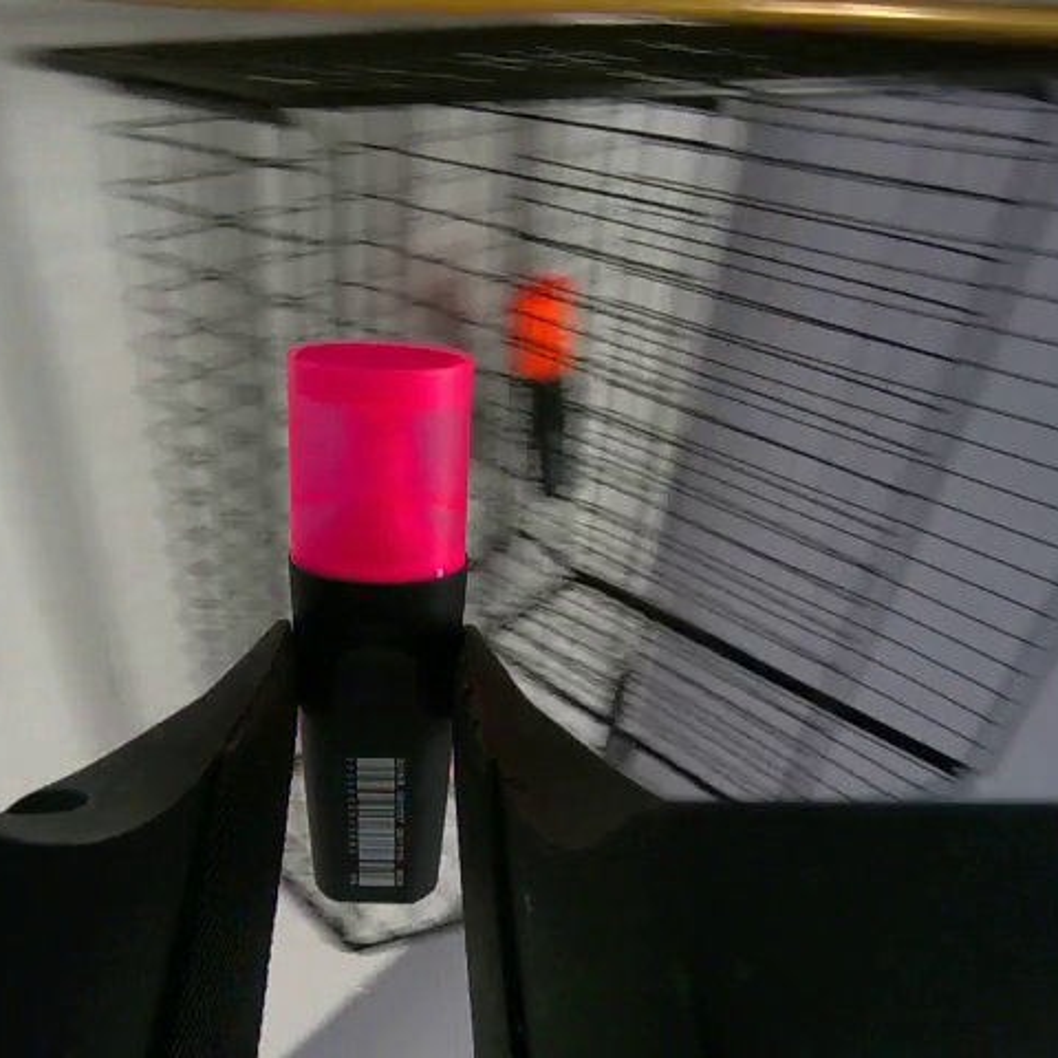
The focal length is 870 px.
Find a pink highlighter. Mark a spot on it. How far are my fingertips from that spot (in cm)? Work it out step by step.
Where the fingertips would meet: at (376, 638), depth ~ 14.9 cm
Pink highlighter: at (380, 408), depth ~ 11.5 cm
Forward = object depth - fingertip depth = 11.5 - 14.9 = -3.4 cm
Right of the fingertips ~ 0.2 cm
Down from the fingertips ~ -3.4 cm
Distance = sqrt(forward**2 + right**2 + down**2) = sqrt((-3.4)**2 + 0.2**2 + (-3.4)**2) = 4.8 cm
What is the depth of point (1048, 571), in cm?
46.5
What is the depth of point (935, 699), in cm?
54.1
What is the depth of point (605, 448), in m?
0.49
